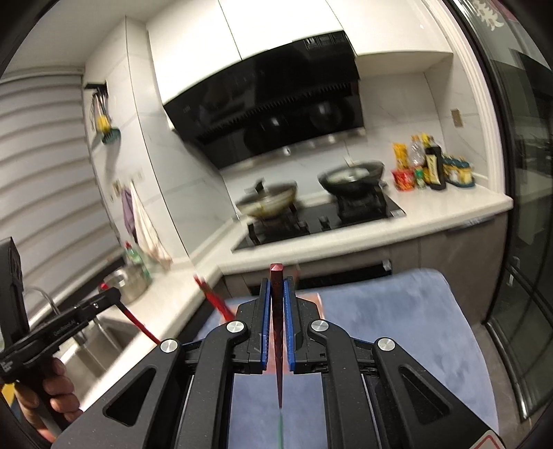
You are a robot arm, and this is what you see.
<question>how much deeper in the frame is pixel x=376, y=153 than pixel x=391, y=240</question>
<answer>41.6 centimeters</answer>
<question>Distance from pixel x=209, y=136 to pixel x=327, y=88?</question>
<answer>64.5 centimeters</answer>
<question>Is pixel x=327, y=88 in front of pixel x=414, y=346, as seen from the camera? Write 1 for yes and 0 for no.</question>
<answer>0</answer>
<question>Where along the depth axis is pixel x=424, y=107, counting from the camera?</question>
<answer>89.3 centimeters</answer>
